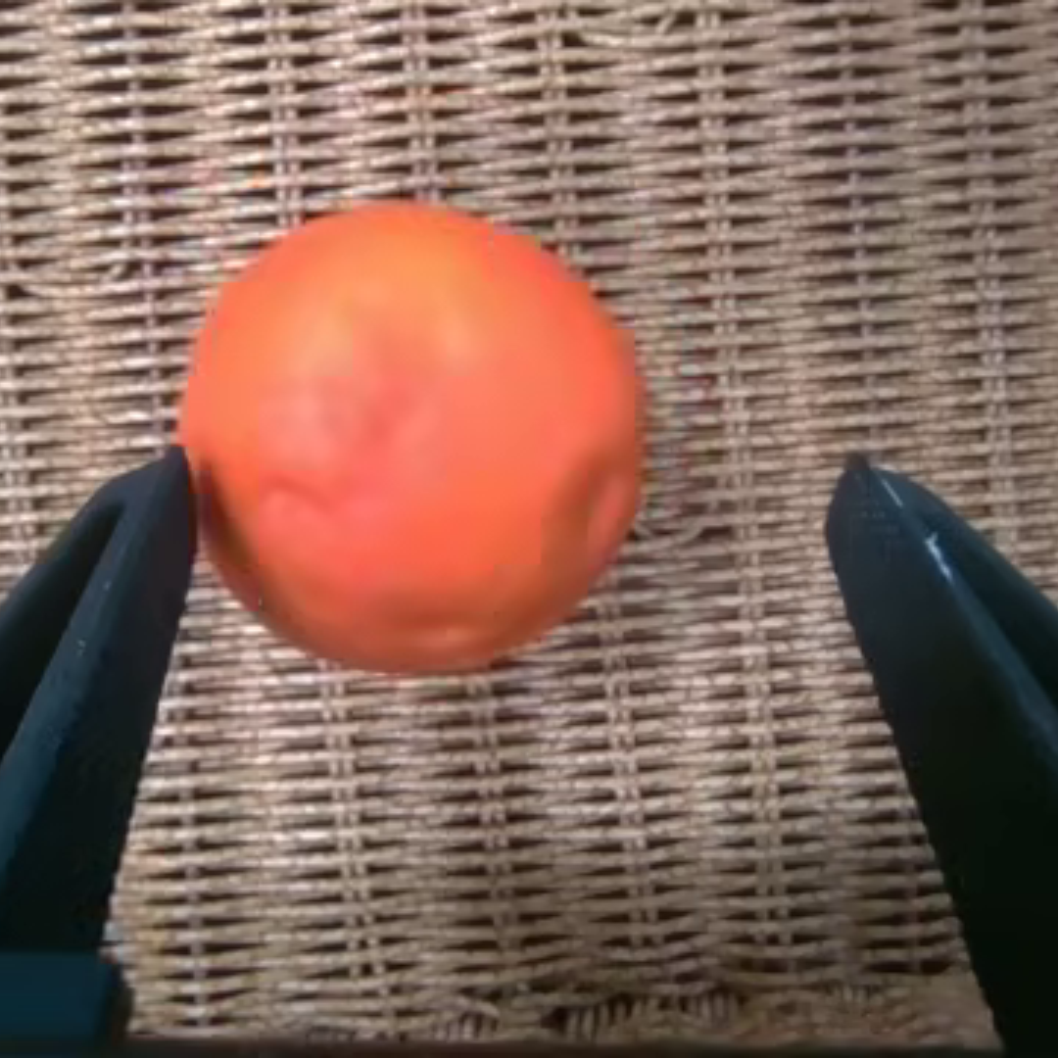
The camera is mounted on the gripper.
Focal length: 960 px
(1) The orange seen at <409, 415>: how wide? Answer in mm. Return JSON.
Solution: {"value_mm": 63}
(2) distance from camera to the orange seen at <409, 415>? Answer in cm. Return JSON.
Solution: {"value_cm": 12}
